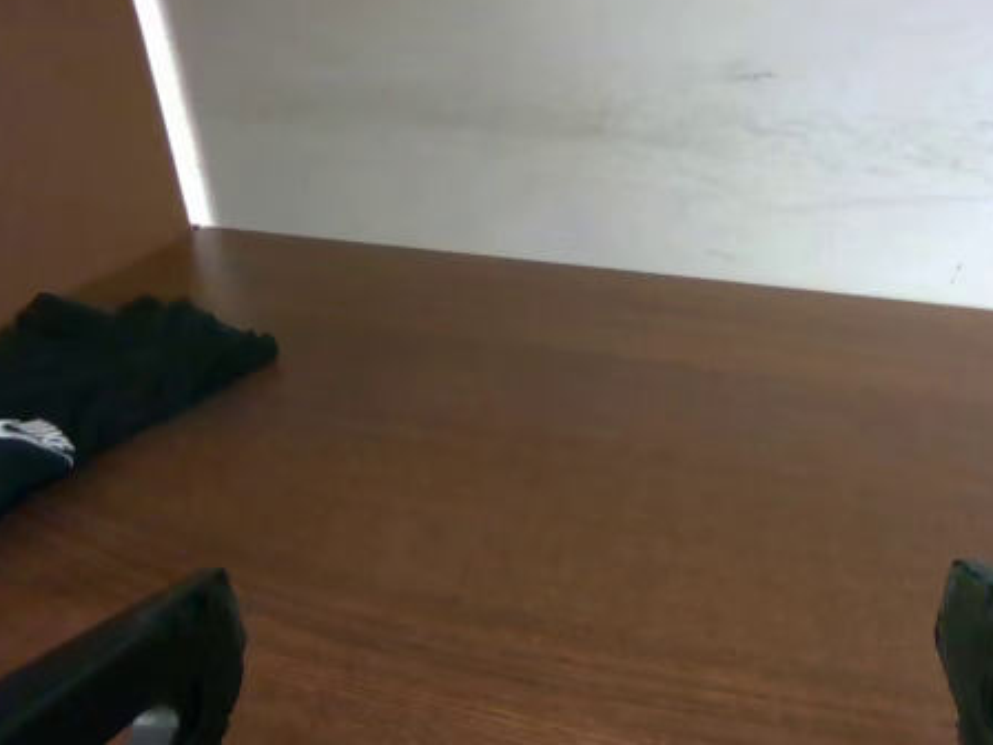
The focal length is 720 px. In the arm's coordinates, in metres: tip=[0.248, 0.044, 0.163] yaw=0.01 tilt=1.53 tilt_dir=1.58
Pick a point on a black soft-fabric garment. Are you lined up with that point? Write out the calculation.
Black soft-fabric garment: pixel (5, 411)
Where the gripper would land, going straight down: below the picture
Offset right in the picture ≈ -0.312 m
Offset up in the picture ≈ 0.247 m
Picture right, in the arm's axes = (cos(yaw), sin(yaw)) = (cos(0.01), sin(0.01)) = (1.000, 0.010)
Picture up, in the arm's axes = (-sin(yaw), cos(yaw)) = (-0.010, 1.000)
Move = offset right * picture right + offset up * picture up = -0.312 * (1.000, 0.010) + 0.247 * (-0.010, 1.000) = (-0.314, 0.244) m
Target = tip + move = (0.248, 0.044) + (-0.314, 0.244) = (-0.066, 0.288) m
Length of the move = sqrt((-0.314)^2 + 0.244^2) = 0.398 m
Lined up (within 0.02 m)? 0.398 >= 0.02, so no
